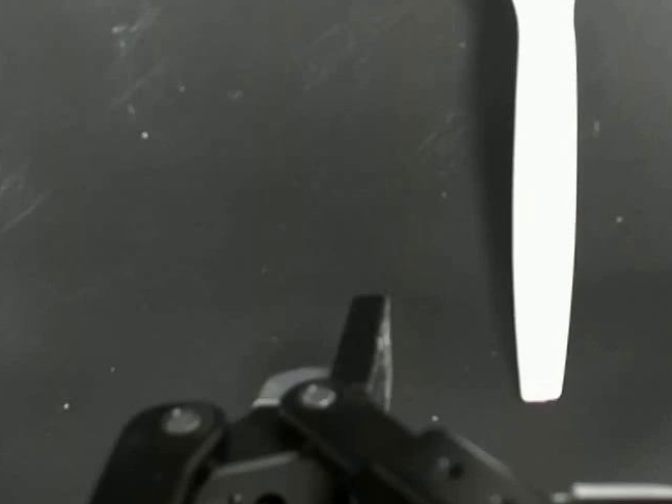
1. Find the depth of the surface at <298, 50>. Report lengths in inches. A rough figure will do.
About 6 inches.
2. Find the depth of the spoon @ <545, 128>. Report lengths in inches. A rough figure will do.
About 6 inches.
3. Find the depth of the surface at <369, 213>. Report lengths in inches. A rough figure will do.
About 7 inches.
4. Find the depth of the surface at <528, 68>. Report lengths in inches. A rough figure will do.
About 6 inches.
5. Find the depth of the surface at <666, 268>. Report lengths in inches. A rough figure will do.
About 7 inches.
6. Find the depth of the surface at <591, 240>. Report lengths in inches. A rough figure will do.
About 7 inches.
